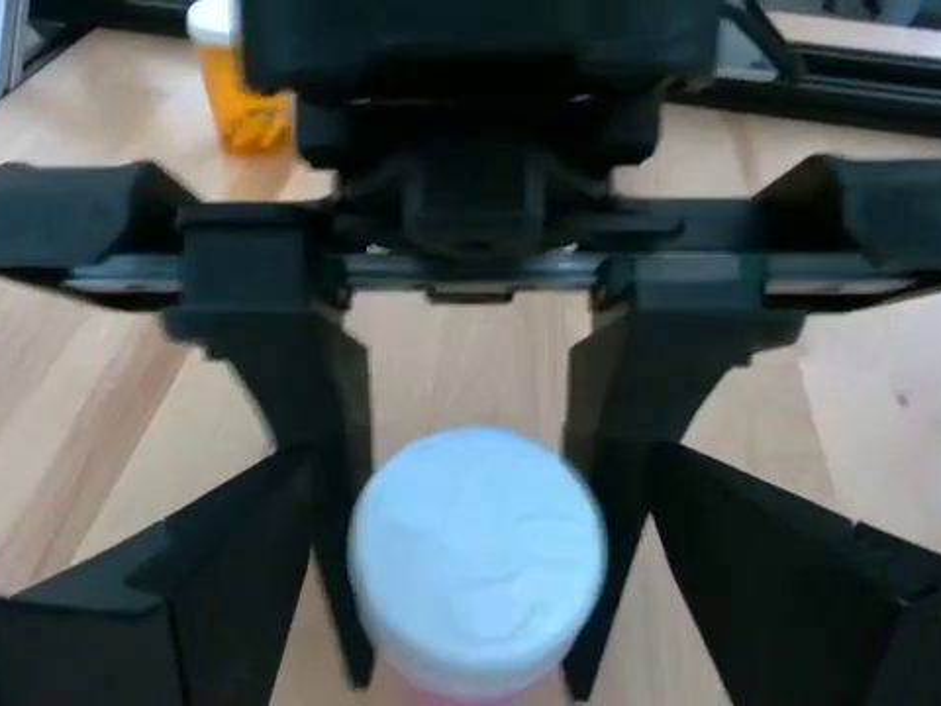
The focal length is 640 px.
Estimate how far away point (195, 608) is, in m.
0.061
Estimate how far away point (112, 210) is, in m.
0.105
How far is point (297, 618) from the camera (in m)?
0.177
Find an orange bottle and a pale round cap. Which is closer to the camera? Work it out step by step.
Orange bottle: pixel (249, 116), depth ≈ 31.9 cm
Pale round cap: pixel (477, 538), depth ≈ 9.8 cm
Comparison: 9.8 < 31.9
Answer: pale round cap
